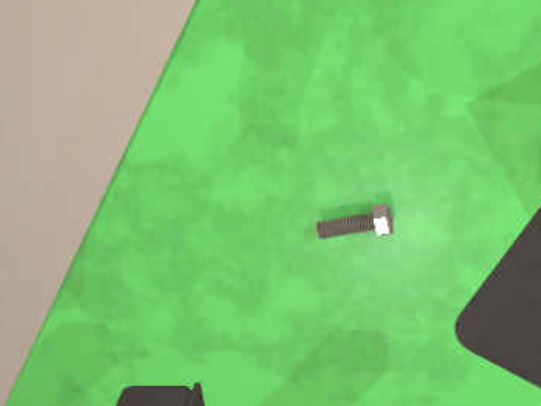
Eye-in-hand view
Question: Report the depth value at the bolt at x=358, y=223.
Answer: 16.2 centimeters

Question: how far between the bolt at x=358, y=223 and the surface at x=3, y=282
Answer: 121.3 centimeters

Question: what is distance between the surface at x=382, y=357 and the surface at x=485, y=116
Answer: 9.5 centimeters

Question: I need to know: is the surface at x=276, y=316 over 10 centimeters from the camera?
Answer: yes

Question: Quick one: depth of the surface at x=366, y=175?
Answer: 16.2 centimeters

